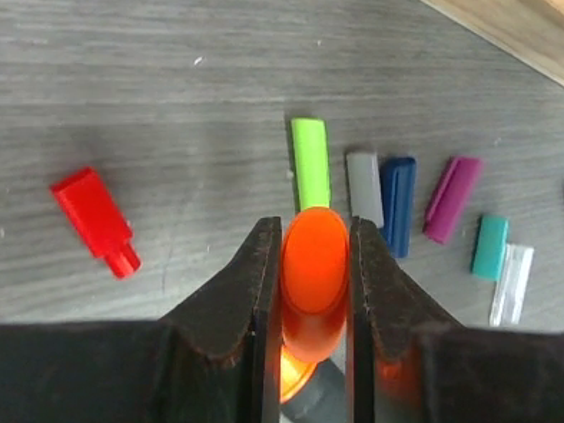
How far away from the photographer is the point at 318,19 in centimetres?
20.1

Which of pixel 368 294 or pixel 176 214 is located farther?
pixel 176 214

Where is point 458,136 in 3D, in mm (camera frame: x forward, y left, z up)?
(250, -81, 34)

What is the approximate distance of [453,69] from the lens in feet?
0.788

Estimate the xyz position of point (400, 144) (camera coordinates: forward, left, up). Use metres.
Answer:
(0.233, -0.050, 0.028)

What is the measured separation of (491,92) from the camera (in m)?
0.255

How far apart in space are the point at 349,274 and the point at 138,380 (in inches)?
2.90

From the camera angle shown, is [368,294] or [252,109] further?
[252,109]

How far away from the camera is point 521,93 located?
267 millimetres

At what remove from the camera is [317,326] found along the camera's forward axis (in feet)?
0.399

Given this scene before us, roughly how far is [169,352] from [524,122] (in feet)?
0.884

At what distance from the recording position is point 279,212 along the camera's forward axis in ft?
0.687

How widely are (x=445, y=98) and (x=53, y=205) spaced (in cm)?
16.4

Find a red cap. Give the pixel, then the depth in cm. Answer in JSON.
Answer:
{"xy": [96, 220], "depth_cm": 16.5}

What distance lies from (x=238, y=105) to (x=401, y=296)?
116 mm

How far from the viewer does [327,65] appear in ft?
0.679

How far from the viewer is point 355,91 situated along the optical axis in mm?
216

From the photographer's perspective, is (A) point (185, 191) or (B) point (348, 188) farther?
(B) point (348, 188)

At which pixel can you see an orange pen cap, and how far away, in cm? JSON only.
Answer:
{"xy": [318, 284], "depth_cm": 11.8}
